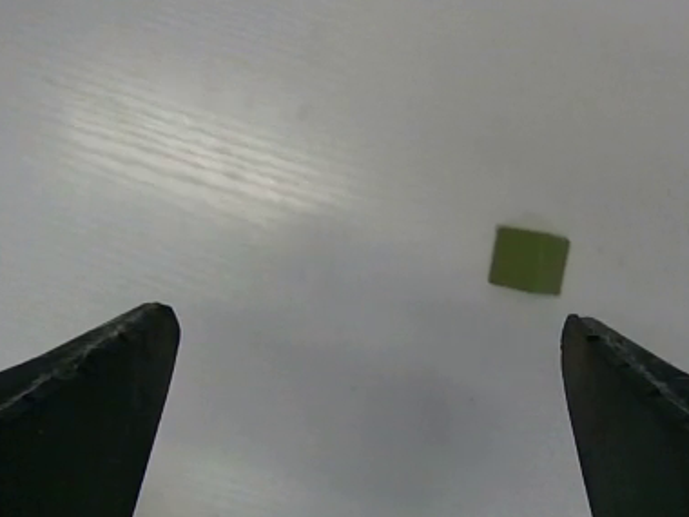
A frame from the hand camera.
dist the surface at (392, 111) to the surface at (503, 516) = 209 mm
the surface at (503, 516) camera range = 355 mm
the surface at (392, 111) depth value = 343 mm
camera-to-surface at (196, 474) distance = 345 mm
the surface at (294, 77) depth estimate = 340 mm
viewer distance to the surface at (66, 283) = 337 mm
the surface at (343, 470) depth = 349 mm
